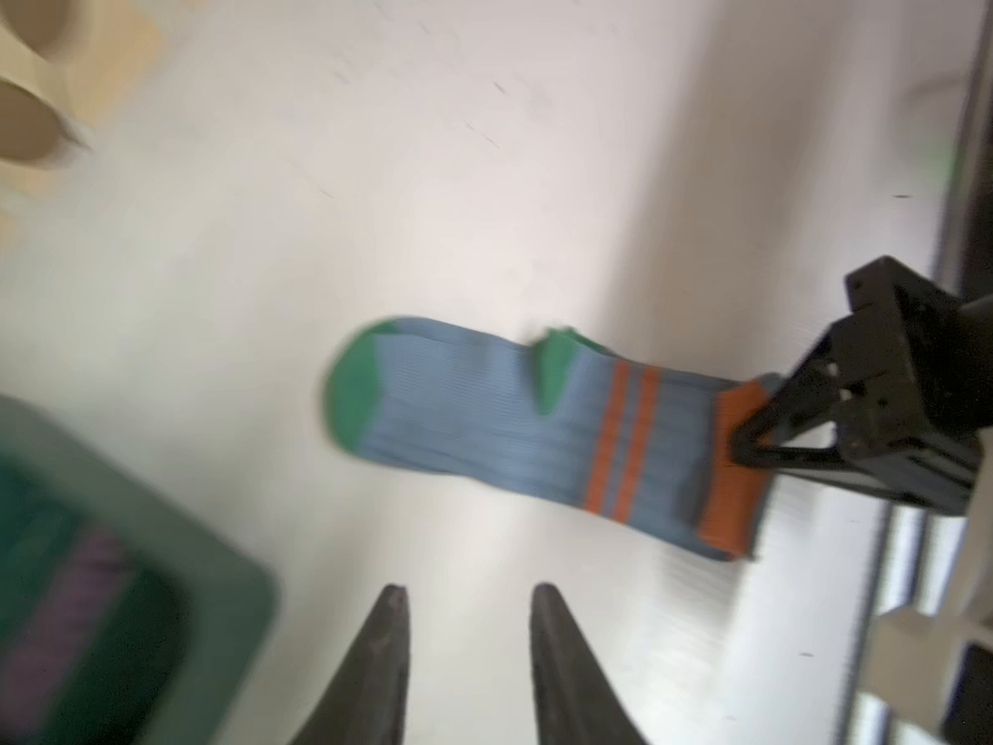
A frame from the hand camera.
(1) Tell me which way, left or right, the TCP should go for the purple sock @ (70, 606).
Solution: The answer is left.
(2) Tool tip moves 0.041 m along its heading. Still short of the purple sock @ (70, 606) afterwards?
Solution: Yes.
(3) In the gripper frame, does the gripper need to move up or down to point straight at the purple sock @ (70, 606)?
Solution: It's down.
